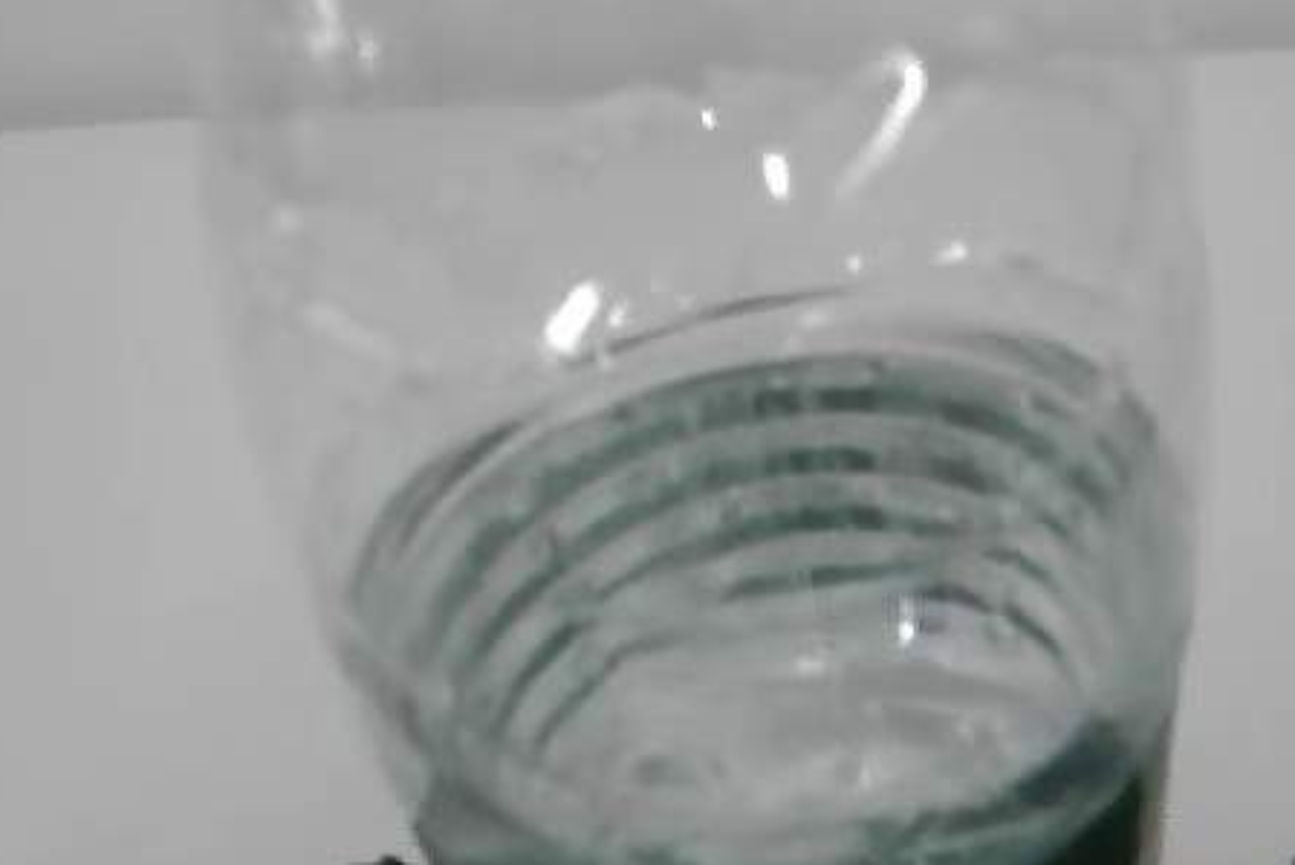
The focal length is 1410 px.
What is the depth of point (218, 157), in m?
0.369
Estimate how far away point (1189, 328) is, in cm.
27.2
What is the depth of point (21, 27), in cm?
38.8
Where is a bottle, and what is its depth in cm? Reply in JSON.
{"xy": [724, 331], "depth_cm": 28.9}
